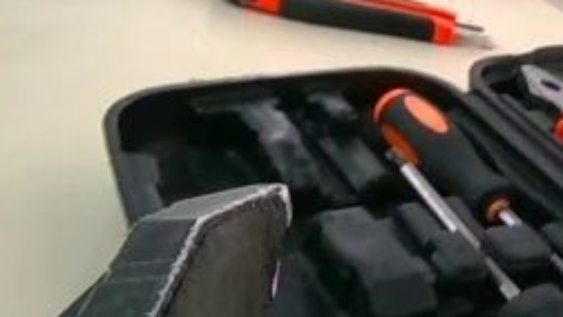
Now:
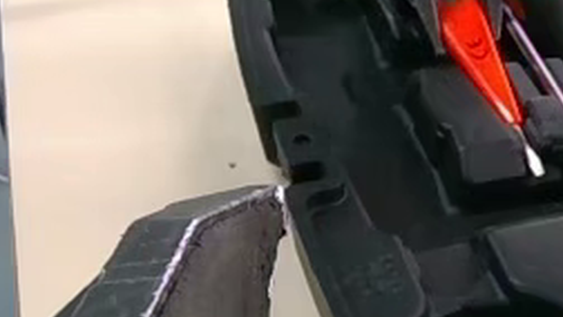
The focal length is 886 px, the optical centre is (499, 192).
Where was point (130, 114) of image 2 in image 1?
[1, 284]
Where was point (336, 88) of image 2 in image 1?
hidden
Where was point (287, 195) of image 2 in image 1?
out of view
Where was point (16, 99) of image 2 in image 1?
out of view
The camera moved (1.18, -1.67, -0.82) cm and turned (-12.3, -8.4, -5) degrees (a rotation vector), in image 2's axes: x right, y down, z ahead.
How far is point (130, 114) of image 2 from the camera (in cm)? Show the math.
Match in image 1: (1, 284)
Lens distortion: too large to triangulate
Estimated depth ≈ 28.8 cm
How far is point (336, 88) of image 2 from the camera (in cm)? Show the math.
Match in image 1: hidden, so can't triangulate
Estimated depth ≈ 30.0 cm
